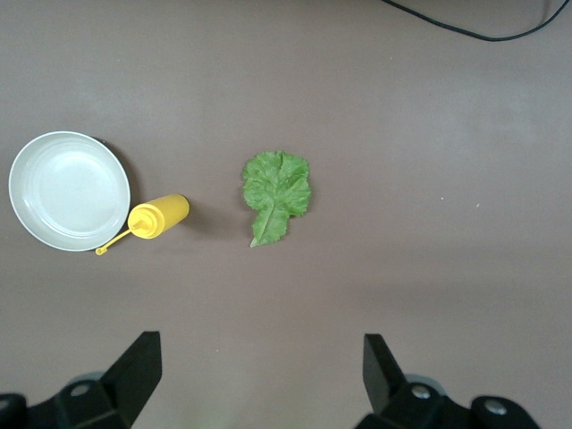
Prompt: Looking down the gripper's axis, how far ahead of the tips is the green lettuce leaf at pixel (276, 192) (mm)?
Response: Around 413 mm

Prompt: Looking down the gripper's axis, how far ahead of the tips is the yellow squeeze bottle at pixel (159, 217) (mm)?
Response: Around 300 mm

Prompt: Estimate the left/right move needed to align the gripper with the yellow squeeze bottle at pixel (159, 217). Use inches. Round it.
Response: Left: 6 in

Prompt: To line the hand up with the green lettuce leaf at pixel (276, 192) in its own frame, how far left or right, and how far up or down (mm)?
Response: Left: 4 mm / up: 50 mm

